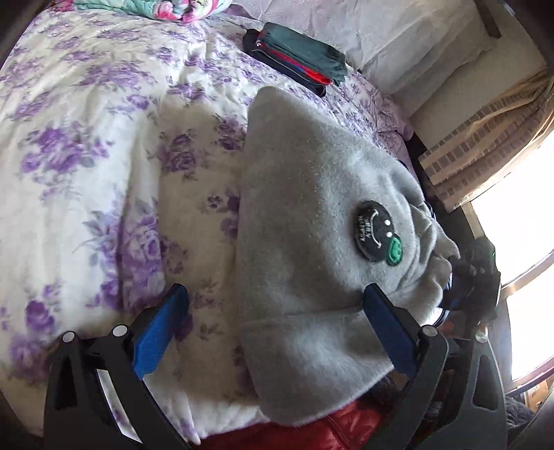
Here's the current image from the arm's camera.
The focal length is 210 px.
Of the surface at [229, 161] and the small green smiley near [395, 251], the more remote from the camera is the surface at [229, 161].
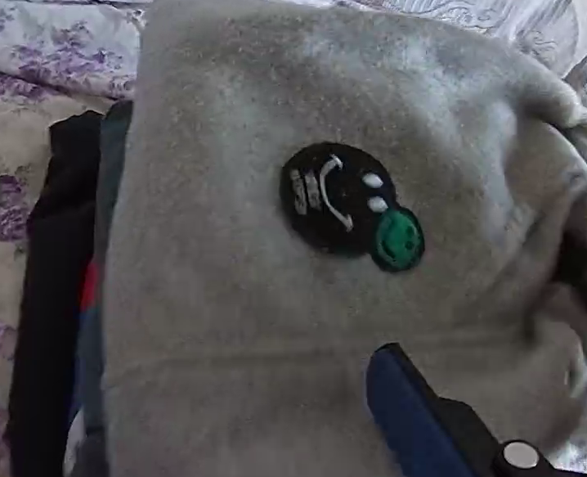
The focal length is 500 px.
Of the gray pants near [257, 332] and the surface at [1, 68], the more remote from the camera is the surface at [1, 68].
